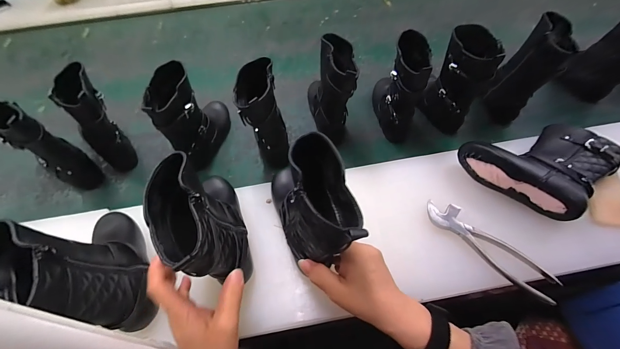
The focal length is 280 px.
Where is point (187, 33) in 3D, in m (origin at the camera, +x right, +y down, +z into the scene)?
(-0.415, -0.478, 0.954)

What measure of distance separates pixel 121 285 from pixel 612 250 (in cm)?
67.0

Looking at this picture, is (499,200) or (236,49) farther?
(236,49)

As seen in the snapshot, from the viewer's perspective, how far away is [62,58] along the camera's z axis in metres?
0.890

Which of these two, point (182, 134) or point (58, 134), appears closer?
point (182, 134)

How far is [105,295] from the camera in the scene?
1.005ft

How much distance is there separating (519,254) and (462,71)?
322 mm

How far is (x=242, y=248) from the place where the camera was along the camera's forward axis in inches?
15.03

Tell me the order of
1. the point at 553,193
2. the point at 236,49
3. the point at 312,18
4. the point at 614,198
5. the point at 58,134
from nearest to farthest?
the point at 553,193 < the point at 614,198 < the point at 58,134 < the point at 236,49 < the point at 312,18

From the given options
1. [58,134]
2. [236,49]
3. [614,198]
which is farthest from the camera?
[236,49]

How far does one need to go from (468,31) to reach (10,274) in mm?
702

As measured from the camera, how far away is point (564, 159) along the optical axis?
1.495 ft

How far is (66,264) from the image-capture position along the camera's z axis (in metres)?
0.263

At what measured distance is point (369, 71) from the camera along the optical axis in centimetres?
77.4

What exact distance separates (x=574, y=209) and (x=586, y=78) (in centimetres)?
49.2

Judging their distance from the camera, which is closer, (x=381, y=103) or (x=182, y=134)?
(x=182, y=134)

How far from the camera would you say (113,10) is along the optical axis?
1.024m

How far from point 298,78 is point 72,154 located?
53.6 centimetres

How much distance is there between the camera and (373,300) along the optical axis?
1.004ft

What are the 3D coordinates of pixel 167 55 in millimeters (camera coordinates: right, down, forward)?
(-444, -370, 875)

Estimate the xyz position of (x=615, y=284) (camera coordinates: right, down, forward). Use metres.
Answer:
(0.471, 0.168, 0.433)

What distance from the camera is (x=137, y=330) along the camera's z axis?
37.0cm

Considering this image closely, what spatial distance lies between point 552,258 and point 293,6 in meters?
1.062
